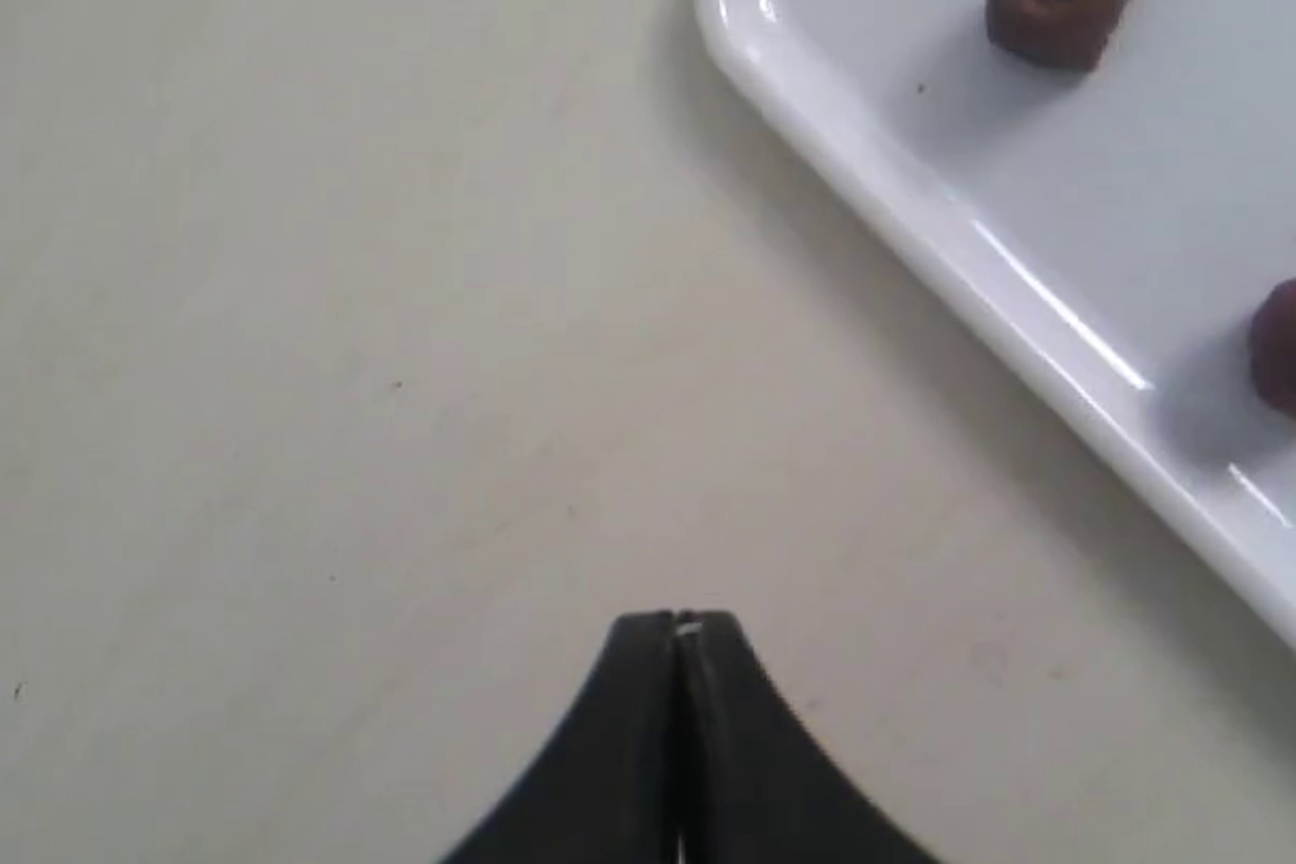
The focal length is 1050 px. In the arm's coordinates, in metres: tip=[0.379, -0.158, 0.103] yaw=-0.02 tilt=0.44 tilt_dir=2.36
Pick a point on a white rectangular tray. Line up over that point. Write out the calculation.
White rectangular tray: at (1107, 218)
Spot straight below the gripper: (850, 520)
Offset right in the image ≈ 0.052 m
Offset up in the image ≈ 0.066 m
Image right, in the arm's axes = (cos(yaw), sin(yaw)) = (cos(-0.02), sin(-0.02)) = (1.000, -0.020)
Image up, in the arm's axes = (-sin(yaw), cos(yaw)) = (0.020, 1.000)
Move = offset right × image right + offset up × image up = 0.052 × (1.000, -0.020) + 0.066 × (0.020, 1.000) = (0.053, 0.065) m
Target = tip + move = (0.379, -0.158) + (0.053, 0.065) = (0.432, -0.093) m
Length of the move = √(0.053² + 0.065²) = 0.084 m
Lined up already (within 0.02 m)? 0.084 ≥ 0.02, so no
